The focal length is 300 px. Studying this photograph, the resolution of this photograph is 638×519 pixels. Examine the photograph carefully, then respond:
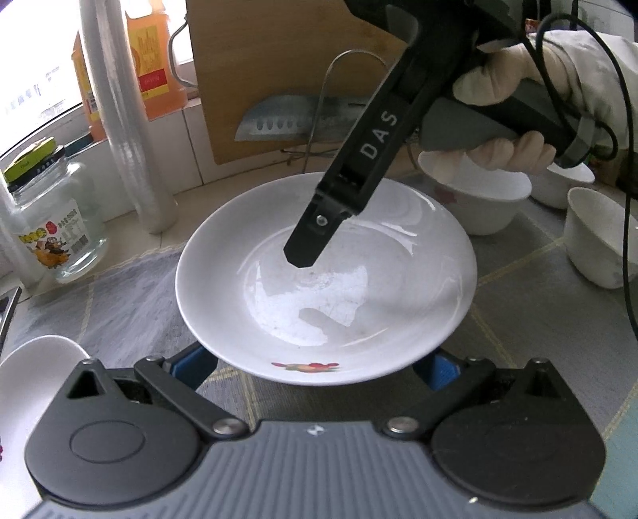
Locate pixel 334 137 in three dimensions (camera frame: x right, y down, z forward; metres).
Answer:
(0.020, -0.138, 0.295)

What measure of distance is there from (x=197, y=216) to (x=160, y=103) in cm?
15.6

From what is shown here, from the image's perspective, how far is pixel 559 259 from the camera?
0.208m

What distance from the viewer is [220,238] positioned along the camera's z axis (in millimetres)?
187

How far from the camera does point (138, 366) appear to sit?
8.5cm

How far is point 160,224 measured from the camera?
0.965 ft

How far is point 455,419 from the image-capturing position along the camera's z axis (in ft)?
0.188

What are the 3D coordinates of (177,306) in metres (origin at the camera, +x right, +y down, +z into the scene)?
(-0.105, 0.030, 0.207)

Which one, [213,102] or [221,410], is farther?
[213,102]

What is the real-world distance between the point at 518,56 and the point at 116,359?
32.3 centimetres

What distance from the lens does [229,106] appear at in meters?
0.251

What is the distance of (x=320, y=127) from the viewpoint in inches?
11.15

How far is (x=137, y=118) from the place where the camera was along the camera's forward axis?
223 millimetres

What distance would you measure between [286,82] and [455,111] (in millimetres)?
191

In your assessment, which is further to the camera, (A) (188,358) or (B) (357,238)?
(B) (357,238)

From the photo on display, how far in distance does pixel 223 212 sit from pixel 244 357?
0.113 metres

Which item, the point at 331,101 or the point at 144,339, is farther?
the point at 331,101

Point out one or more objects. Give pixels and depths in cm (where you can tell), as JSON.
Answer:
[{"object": "oil bottle", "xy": [156, 60], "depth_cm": 25.0}, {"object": "white deep plate", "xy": [359, 311], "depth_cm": 16.0}, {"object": "grey cloth", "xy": [120, 296], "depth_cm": 22.3}, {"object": "wooden cutting board", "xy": [279, 60], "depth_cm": 24.6}, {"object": "glass jar", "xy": [52, 224]}, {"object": "cleaver", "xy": [287, 120], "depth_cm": 27.0}]
